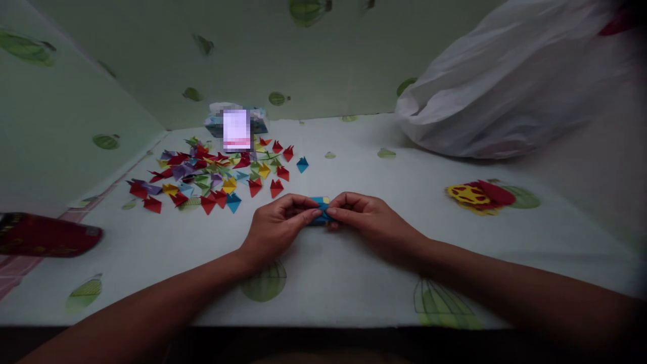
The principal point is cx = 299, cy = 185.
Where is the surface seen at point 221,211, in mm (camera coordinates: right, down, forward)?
(-152, 68, 306)

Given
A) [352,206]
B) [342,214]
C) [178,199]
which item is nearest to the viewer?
[342,214]

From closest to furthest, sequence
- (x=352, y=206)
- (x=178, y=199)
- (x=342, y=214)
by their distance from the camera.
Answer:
(x=342, y=214) < (x=352, y=206) < (x=178, y=199)

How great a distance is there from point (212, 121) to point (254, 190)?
0.324 metres

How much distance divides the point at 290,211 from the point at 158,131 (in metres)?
0.649

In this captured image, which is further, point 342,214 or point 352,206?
point 352,206

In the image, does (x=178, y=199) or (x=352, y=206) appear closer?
(x=352, y=206)

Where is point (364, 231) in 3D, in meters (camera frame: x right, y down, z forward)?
(0.078, 0.073, 0.188)

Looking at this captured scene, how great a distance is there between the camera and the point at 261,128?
0.481 m

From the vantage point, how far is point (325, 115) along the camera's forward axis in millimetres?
545

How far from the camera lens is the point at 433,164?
0.347m

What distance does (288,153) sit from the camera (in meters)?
0.399

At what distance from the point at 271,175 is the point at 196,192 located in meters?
0.171

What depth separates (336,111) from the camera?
54.7cm

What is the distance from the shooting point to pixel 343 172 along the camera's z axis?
0.354 metres

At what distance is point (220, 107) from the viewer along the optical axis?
18.70 inches

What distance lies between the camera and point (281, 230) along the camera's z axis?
0.614 feet

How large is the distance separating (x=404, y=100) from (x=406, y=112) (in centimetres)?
2.8

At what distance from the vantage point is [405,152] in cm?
38.4

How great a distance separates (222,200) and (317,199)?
0.192 metres

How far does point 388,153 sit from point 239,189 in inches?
14.62

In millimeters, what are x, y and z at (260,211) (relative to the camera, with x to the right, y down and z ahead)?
(-49, 44, 198)
